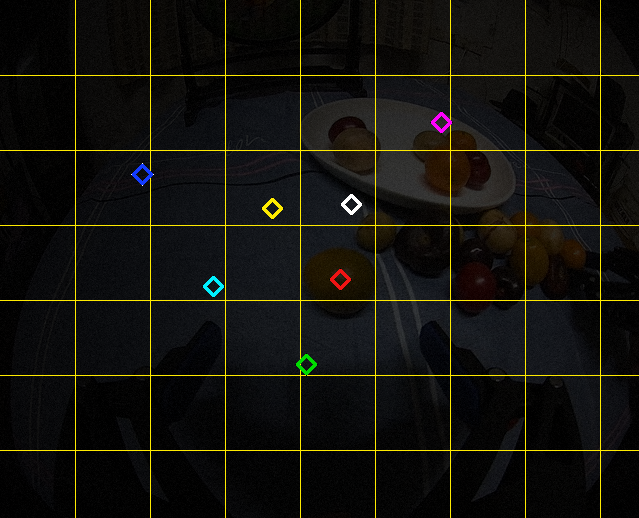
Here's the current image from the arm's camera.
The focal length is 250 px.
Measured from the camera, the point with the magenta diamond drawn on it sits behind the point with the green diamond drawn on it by 17.3 centimeters.
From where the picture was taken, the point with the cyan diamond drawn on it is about 15.6 centimeters away.
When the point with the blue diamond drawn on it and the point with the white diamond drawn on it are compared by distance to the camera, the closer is the point with the white diamond drawn on it.
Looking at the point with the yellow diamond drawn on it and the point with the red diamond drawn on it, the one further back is the point with the yellow diamond drawn on it.
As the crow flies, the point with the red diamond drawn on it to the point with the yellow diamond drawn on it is 10.6 centimeters.
